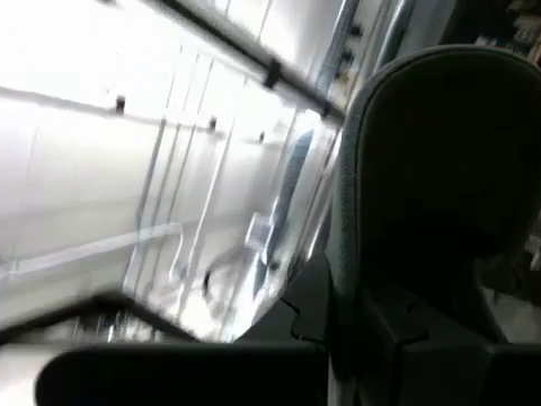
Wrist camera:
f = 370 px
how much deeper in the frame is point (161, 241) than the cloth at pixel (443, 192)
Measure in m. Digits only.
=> 3.05
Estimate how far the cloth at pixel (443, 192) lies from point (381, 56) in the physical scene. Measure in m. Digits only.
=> 5.09
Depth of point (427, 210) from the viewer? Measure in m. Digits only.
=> 0.13
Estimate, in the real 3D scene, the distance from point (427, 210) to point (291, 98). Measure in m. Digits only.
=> 2.52
